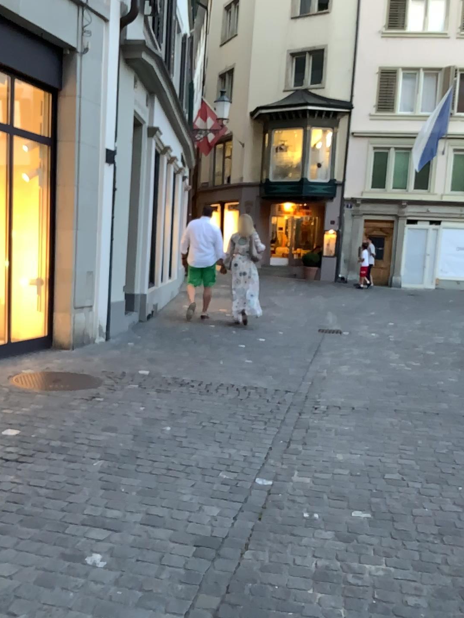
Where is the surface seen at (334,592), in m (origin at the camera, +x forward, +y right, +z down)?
(2.54, 0.38, 1.05)

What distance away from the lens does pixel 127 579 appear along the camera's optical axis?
2554 mm

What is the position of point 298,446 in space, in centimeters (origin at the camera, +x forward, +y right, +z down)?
(436, 42, 87)

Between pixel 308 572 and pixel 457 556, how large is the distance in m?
0.66

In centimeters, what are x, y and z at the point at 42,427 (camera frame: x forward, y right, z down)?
(435, -120, 76)

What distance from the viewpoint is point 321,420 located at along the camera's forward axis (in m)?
4.97

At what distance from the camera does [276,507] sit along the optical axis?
333 centimetres

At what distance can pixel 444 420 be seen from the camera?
5002 mm

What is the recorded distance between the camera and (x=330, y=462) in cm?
406

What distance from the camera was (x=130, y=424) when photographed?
4.60m

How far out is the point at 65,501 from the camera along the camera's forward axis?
322cm

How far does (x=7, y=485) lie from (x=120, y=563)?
0.97 metres

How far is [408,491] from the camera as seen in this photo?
3607mm

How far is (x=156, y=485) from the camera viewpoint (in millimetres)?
3525
